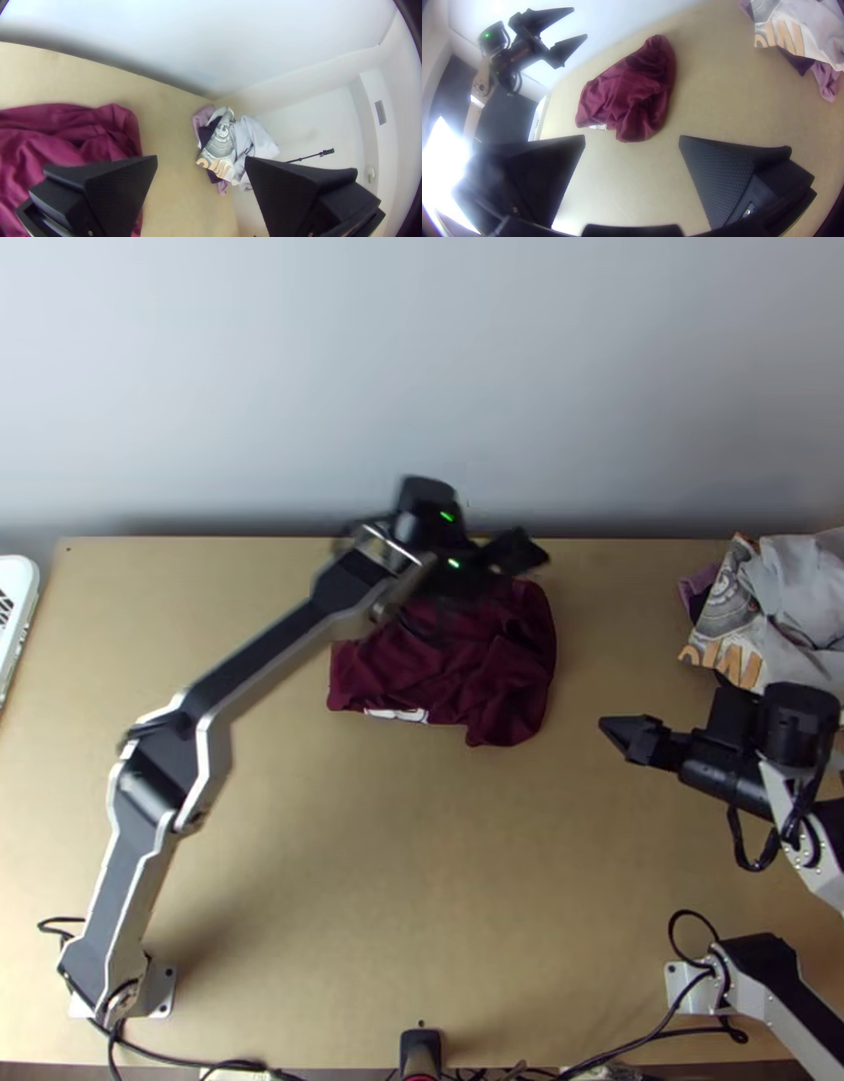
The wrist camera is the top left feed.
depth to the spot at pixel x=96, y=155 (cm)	20.1
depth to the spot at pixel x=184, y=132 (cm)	44.1
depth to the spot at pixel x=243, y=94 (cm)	95.4
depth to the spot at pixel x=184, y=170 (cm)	39.4
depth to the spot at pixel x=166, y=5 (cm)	26.6
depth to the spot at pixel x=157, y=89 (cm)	39.4
